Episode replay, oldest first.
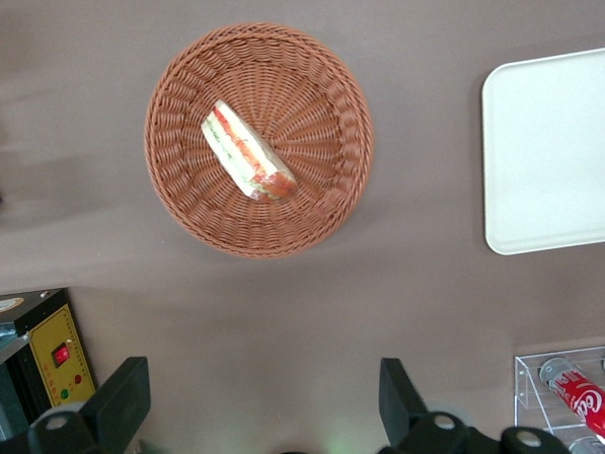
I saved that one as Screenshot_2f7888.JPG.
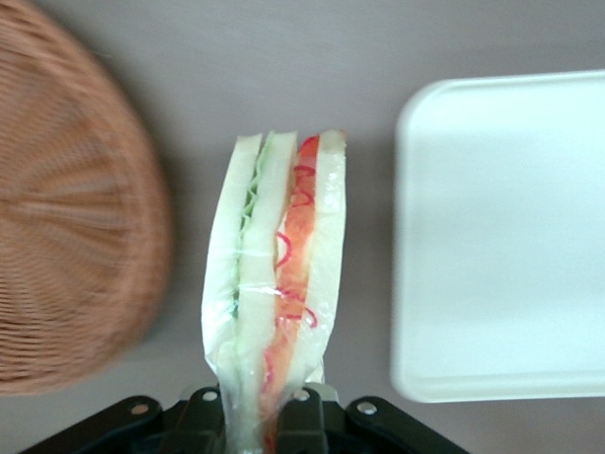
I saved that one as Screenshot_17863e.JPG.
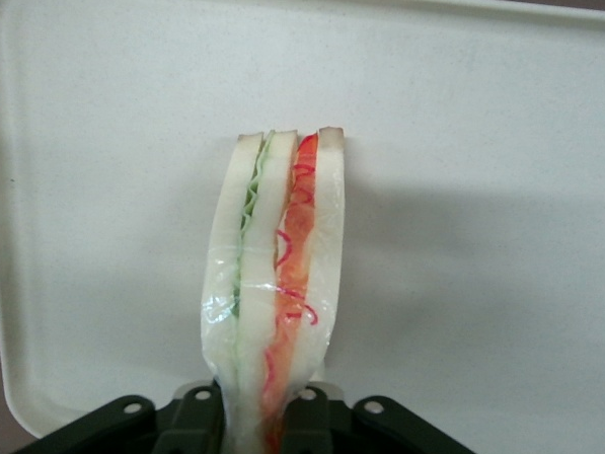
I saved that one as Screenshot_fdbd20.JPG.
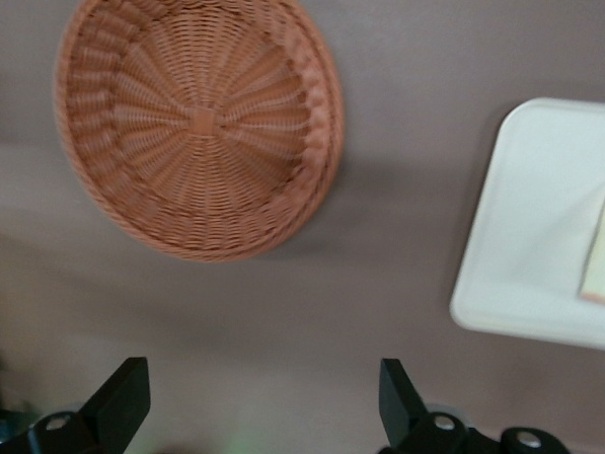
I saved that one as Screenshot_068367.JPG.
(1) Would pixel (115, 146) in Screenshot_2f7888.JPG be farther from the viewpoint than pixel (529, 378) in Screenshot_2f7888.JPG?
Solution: nope
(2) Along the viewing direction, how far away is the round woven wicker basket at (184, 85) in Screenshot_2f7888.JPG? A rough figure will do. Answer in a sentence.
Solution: The z-distance from the camera to the round woven wicker basket at (184, 85) in Screenshot_2f7888.JPG is 0.51 m.
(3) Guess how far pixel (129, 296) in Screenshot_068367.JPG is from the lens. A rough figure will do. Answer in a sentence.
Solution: In camera coordinates, pixel (129, 296) in Screenshot_068367.JPG has a depth of 0.53 m.
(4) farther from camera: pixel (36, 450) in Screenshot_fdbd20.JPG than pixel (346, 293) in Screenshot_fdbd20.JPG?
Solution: nope
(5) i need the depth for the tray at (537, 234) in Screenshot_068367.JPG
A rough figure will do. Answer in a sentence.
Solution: The picture puts the tray at (537, 234) in Screenshot_068367.JPG at a depth of 0.44 m.
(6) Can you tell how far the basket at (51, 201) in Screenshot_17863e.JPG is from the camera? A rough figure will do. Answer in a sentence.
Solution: From where the picture was taken, the basket at (51, 201) in Screenshot_17863e.JPG is about 0.29 m away.
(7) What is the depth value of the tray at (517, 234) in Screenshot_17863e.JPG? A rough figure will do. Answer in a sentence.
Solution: The tray at (517, 234) in Screenshot_17863e.JPG has a depth from the camera of 0.30 m.
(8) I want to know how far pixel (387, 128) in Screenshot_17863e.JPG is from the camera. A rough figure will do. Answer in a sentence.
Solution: From the lens, pixel (387, 128) in Screenshot_17863e.JPG is about 0.28 m away.
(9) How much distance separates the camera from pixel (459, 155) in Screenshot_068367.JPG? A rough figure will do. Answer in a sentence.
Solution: From where the picture was taken, pixel (459, 155) in Screenshot_068367.JPG is about 0.42 m away.
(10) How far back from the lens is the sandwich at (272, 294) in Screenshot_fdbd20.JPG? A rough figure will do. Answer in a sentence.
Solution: Along the camera's viewing axis, the sandwich at (272, 294) in Screenshot_fdbd20.JPG is 0.12 m out.
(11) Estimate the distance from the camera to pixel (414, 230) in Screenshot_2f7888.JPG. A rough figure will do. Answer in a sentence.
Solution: The range from the camera to pixel (414, 230) in Screenshot_2f7888.JPG is 0.58 m.
